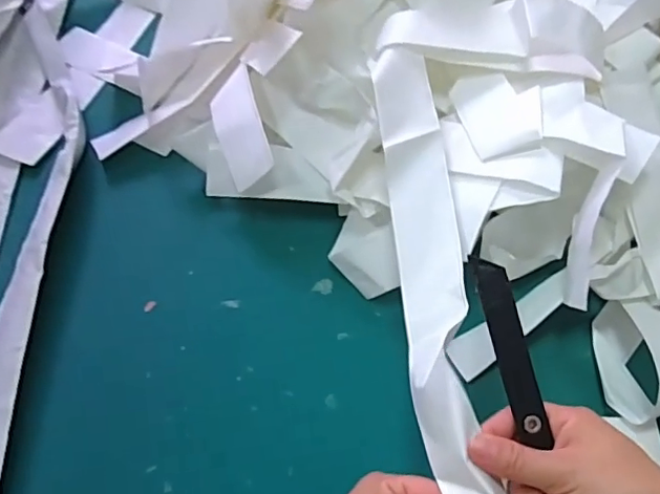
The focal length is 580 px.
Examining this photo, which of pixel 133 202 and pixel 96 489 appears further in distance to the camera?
pixel 133 202

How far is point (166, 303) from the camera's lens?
50.6cm

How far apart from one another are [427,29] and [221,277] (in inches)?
10.42

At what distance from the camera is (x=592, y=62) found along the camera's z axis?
434 millimetres

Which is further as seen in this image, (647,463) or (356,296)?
(356,296)

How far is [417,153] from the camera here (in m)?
0.437

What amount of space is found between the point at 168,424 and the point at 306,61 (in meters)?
0.319

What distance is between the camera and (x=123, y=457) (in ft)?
1.412

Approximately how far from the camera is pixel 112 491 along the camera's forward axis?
421 millimetres

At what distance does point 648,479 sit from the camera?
0.842 ft

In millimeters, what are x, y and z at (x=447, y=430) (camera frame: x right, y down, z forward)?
(65, 101, 303)

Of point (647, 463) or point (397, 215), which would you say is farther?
point (397, 215)

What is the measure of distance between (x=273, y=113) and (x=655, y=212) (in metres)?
0.331

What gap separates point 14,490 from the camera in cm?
42.8

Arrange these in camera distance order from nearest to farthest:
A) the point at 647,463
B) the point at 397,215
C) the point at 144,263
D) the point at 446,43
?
the point at 647,463 → the point at 397,215 → the point at 446,43 → the point at 144,263

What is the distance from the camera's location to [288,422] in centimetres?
42.9

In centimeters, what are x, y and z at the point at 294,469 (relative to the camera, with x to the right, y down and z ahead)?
(-2.3, 15.9, 40.9)

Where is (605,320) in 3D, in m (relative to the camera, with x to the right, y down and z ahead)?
(0.216, 0.057, 0.421)

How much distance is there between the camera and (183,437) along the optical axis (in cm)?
43.8

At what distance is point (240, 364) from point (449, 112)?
0.866 feet

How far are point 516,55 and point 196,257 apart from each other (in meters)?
0.311

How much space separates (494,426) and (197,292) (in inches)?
11.38

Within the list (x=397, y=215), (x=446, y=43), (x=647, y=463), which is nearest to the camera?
(x=647, y=463)
